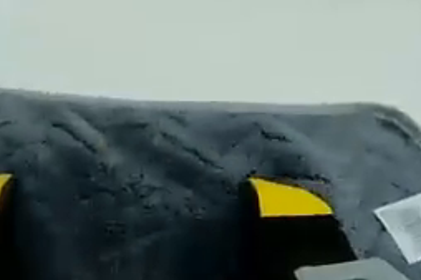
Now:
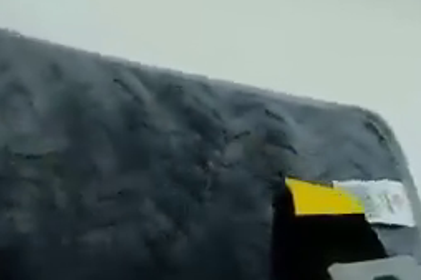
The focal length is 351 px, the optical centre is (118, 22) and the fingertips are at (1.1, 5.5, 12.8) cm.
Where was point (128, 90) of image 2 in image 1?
[75, 136]
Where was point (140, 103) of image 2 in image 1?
[93, 153]
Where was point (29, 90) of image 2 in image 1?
out of view
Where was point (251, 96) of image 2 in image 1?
[232, 117]
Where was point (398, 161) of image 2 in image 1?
out of view
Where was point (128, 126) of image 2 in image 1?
[78, 186]
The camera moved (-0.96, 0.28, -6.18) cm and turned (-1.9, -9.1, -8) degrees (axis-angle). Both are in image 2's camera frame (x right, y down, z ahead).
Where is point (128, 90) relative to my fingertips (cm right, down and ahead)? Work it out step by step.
Match in image 1: (75, 136)
Lens distortion: too large to triangulate
Estimated depth ~ 21.2 cm
Right of the camera = (x - centre x) * depth / focal length = (128 - 118) * 21.2 / 351 = 0.6 cm
Down from the camera = (y - centre y) * depth / focal length = (90 - 22) * 21.2 / 351 = 4.1 cm
From the fingertips = (right, down, depth) - fingertips = (0.6, 4.1, 21.2) - (1.1, 5.5, 12.8) = (-0.5, -1.4, 8.4) cm
Would the fingertips close on that exact spot? no
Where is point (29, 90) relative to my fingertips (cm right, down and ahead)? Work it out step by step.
Match in image 1: out of view, so can't triangulate
Estimated depth ~ 20.4 cm
Right of the camera ~ -5.4 cm
Down from the camera ~ 4.1 cm
From the fingertips = (right, down, depth) - fingertips = (-5.4, 4.1, 20.4) - (1.1, 5.5, 12.8) = (-6.5, -1.4, 7.6) cm
Would the fingertips close on that exact spot? no
